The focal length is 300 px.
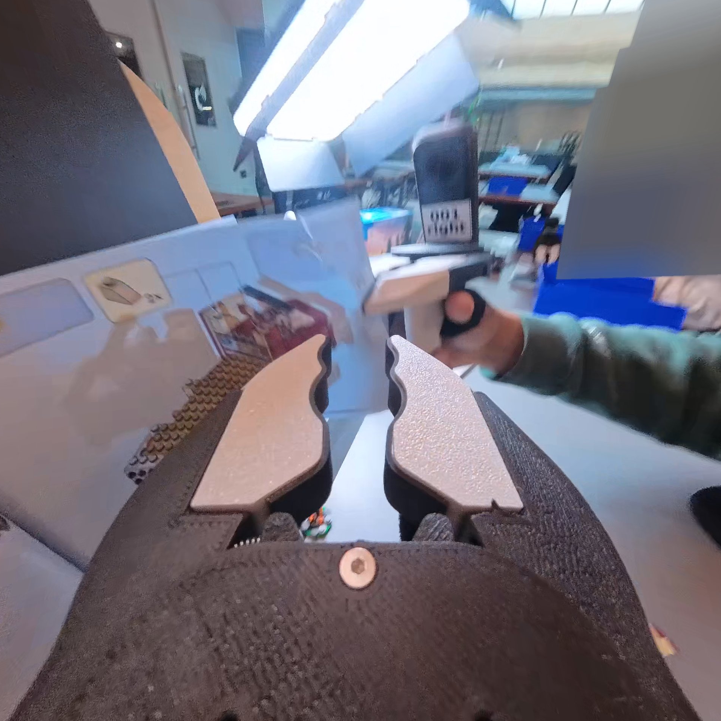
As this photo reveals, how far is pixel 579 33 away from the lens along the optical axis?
13.982 feet

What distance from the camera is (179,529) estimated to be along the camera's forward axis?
0.193 ft

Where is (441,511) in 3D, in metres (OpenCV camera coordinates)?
(0.017, 0.032, 0.065)

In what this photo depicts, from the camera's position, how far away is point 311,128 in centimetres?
48.4

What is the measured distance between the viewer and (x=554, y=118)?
453.4 cm

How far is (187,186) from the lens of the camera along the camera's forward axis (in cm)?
18.9

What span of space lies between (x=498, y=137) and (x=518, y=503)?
20.857 feet

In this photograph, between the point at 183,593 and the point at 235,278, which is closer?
the point at 183,593

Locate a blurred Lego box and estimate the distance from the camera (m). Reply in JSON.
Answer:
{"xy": [385, 229], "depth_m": 0.541}

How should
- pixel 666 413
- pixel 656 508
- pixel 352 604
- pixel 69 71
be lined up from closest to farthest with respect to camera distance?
pixel 352 604 → pixel 69 71 → pixel 666 413 → pixel 656 508

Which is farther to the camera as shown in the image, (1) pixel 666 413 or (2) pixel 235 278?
(1) pixel 666 413

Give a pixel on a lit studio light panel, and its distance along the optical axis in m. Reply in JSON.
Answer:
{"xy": [342, 65], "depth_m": 0.374}

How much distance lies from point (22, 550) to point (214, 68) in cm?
648.9

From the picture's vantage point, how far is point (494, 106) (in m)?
4.76

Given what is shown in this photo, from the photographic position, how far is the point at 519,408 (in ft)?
1.55

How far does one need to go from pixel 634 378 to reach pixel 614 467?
0.518 ft

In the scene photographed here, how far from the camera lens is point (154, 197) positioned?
0.17m

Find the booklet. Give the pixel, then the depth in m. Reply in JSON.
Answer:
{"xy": [115, 370], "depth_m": 0.132}

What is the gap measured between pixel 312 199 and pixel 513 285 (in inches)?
27.71

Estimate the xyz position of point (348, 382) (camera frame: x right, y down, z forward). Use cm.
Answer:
(-0.7, 1.2, 17.1)
